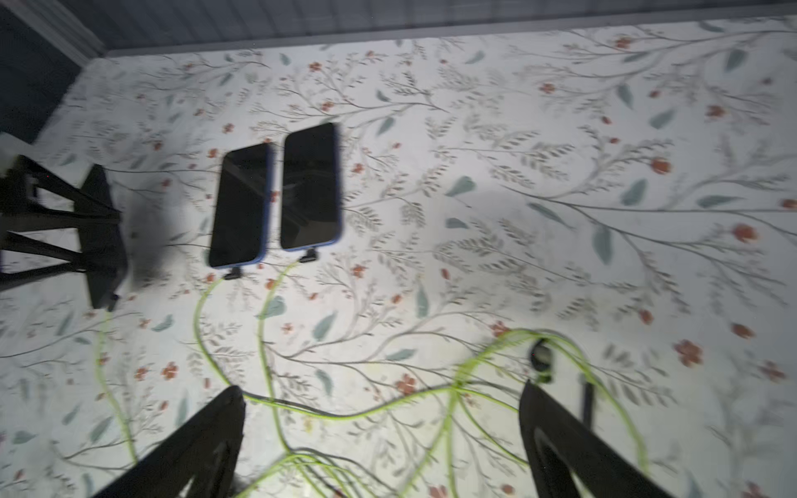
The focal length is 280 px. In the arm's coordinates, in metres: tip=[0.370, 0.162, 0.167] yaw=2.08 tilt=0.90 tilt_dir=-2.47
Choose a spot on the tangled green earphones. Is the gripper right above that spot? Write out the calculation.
Tangled green earphones: at (455, 383)
Spot straight below the gripper: (425, 390)
Error right in the picture ≈ 0.024 m
Error up in the picture ≈ 0.005 m
Picture right, in the arm's axes = (cos(yaw), sin(yaw)) = (cos(2.08), sin(2.08)) = (-0.487, 0.873)
Picture up, in the arm's axes = (-sin(yaw), cos(yaw)) = (-0.873, -0.487)
Move = error right · picture right + error up · picture up = 0.024 · (-0.487, 0.873) + 0.005 · (-0.873, -0.487) = (-0.016, 0.019) m
New position = tip + move = (0.370, 0.162) + (-0.016, 0.019) = (0.354, 0.181) m
Distance to move = √((-0.016)² + 0.019²) = 0.025 m
Lined up (within 0.02 m)? 0.025 ≥ 0.02, so no
